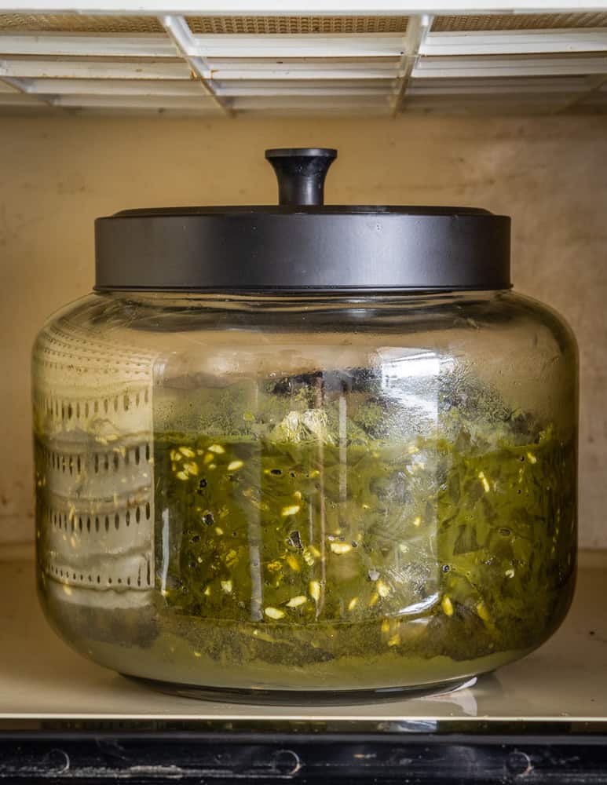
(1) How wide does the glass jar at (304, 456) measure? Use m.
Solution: 0.240 meters
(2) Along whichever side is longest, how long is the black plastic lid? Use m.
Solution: 0.181 meters
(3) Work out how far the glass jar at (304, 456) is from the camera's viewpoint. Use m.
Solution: 0.758 meters
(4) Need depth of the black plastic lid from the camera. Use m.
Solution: 0.759 meters
